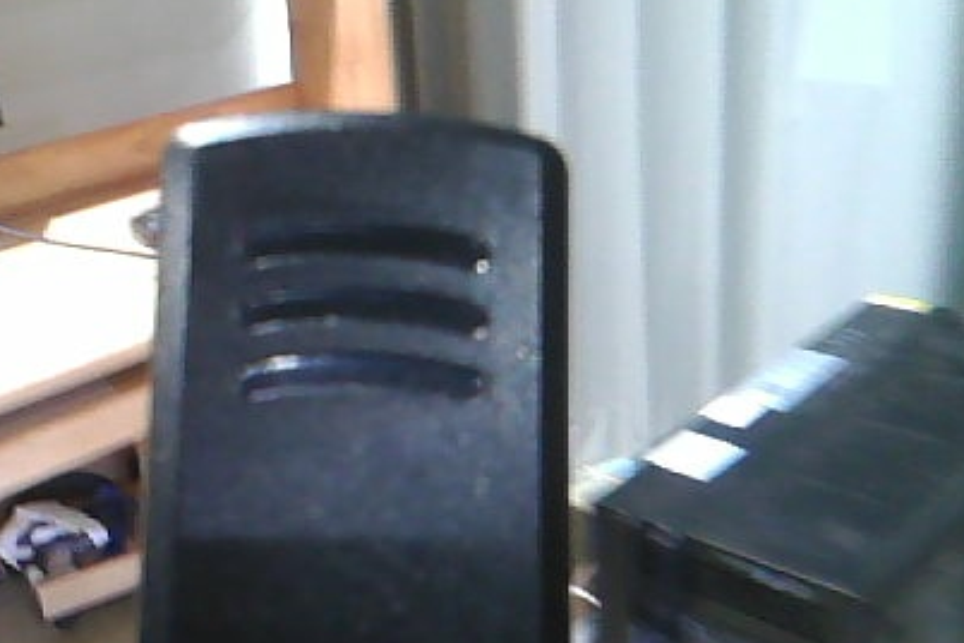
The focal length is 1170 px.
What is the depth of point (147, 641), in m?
0.094
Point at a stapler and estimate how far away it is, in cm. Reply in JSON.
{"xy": [351, 574], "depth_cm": 9.3}
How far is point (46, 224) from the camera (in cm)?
149.5
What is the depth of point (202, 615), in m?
0.093
